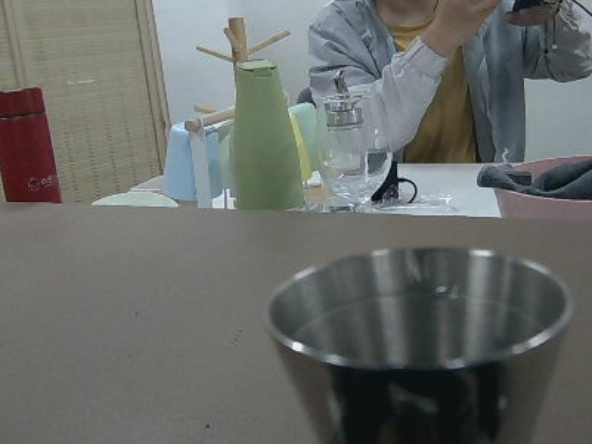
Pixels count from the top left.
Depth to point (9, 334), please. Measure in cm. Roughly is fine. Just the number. 41
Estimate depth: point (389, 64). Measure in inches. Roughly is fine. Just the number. 48
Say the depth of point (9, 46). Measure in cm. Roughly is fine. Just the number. 158
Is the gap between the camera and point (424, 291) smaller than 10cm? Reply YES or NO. NO
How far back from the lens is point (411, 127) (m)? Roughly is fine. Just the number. 1.19
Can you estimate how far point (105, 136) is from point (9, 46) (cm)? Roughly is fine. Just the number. 36
